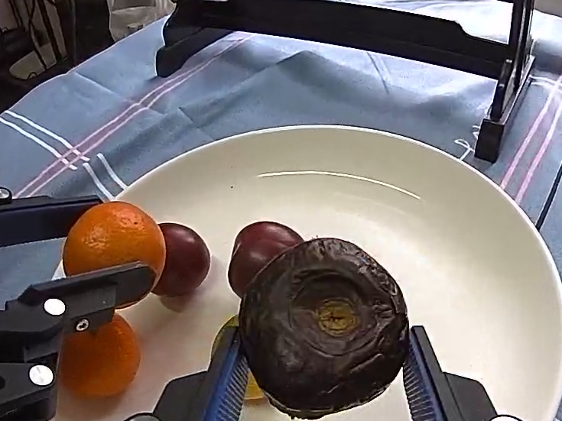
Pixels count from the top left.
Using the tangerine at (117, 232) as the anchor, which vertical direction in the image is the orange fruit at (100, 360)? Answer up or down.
down
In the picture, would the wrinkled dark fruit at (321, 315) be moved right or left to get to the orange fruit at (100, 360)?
left
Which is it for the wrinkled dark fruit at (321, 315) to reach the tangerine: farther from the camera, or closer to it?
farther
